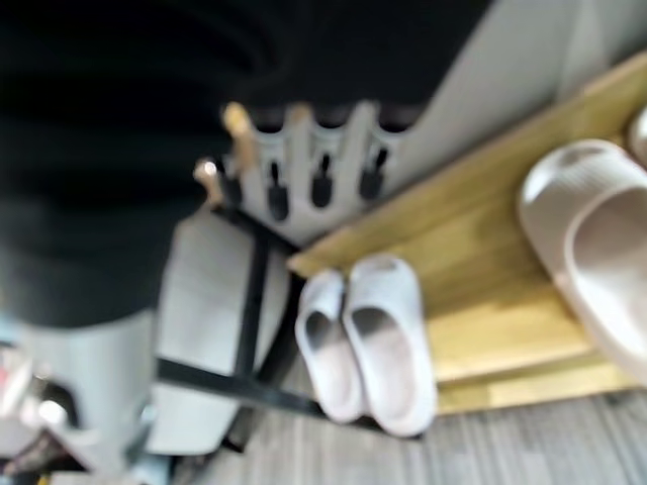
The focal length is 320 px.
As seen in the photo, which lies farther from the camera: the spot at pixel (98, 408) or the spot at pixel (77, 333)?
the spot at pixel (98, 408)
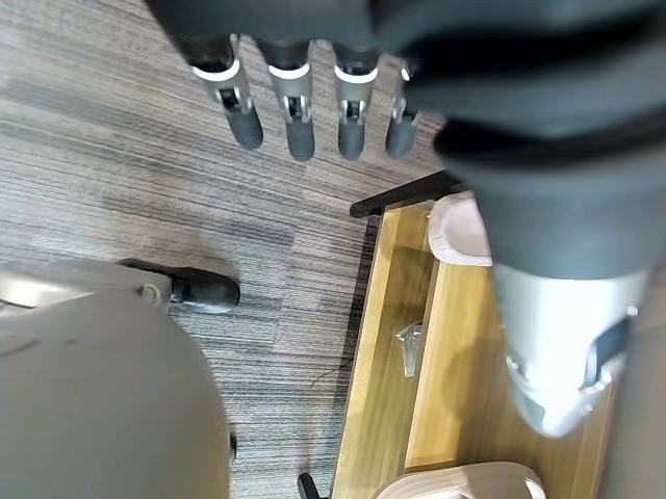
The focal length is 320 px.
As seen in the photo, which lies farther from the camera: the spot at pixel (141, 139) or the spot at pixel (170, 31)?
the spot at pixel (141, 139)
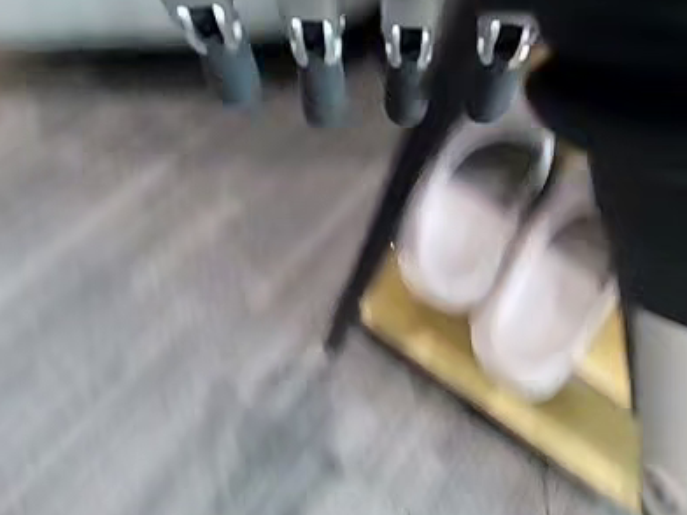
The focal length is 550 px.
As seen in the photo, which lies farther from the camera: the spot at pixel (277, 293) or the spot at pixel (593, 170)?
the spot at pixel (277, 293)
